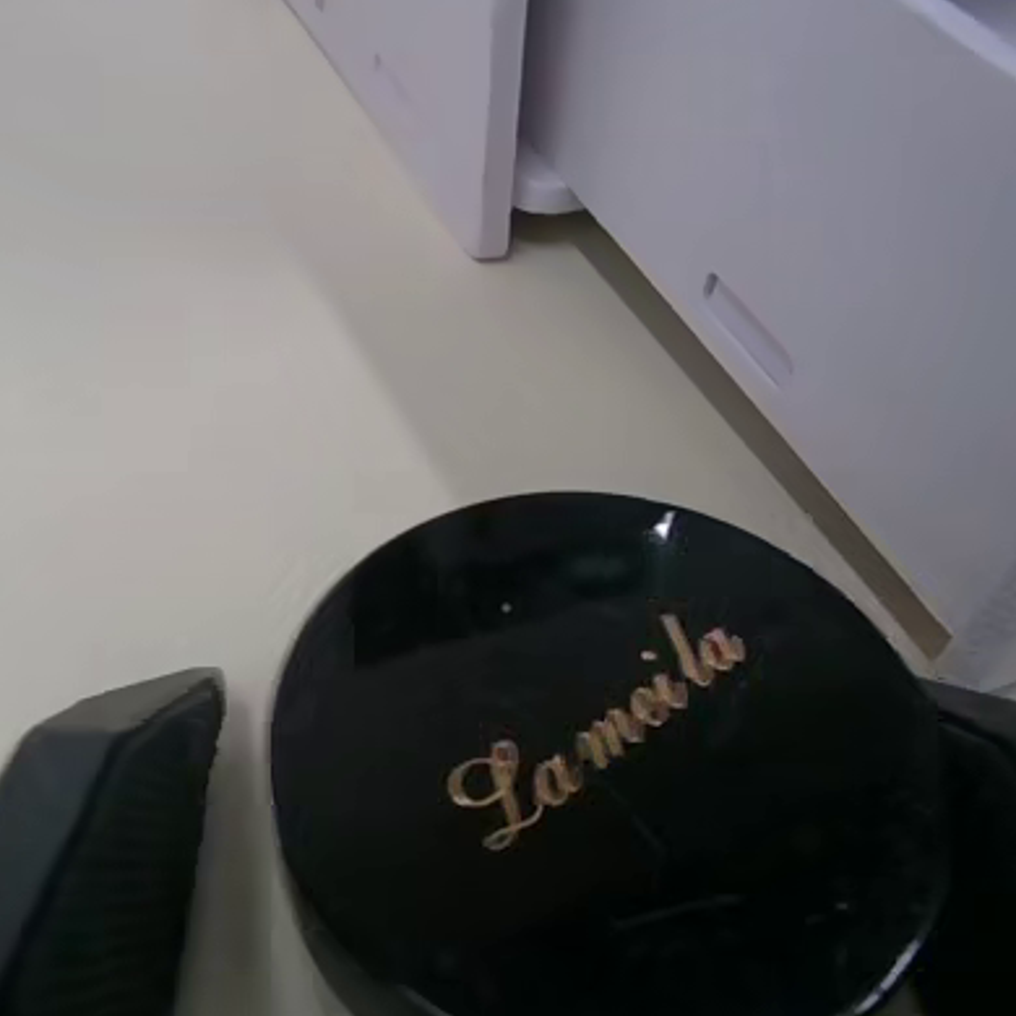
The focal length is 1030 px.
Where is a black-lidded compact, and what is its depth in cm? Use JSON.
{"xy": [603, 764], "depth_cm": 7.3}
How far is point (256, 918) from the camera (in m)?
0.093
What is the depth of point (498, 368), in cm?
14.9
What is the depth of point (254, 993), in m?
0.088
